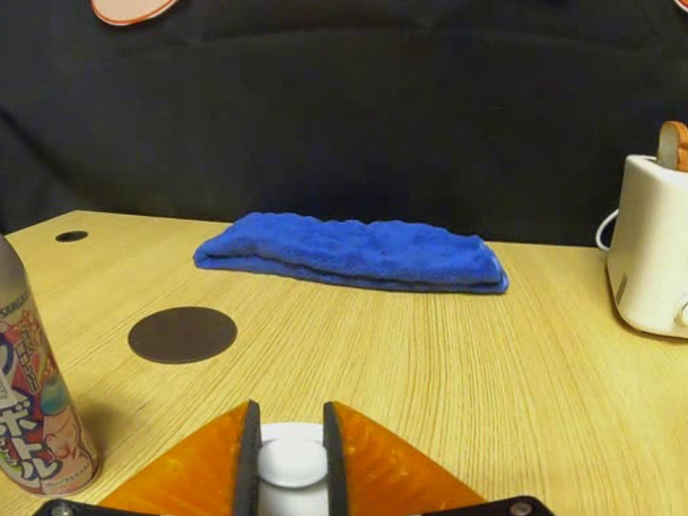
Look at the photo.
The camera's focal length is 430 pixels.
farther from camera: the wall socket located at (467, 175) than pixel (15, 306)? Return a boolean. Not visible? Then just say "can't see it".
can't see it
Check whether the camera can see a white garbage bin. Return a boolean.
false
Is the wooden table located at (559, 402) more distant from the camera than 20 centimetres? Return a boolean. Not visible? Then just say "can't see it".
true
Point to a folded blue towel, then give the depth in cm. Not visible? Then just say "can't see it".
(350, 254), 47 centimetres
I want to know how far the dark round coaster located at (182, 333) is from the camera. Use cm. A rough figure will do. Answer in a sentence. Not visible? Then just say "can't see it".
The depth of the dark round coaster located at (182, 333) is 35 centimetres.
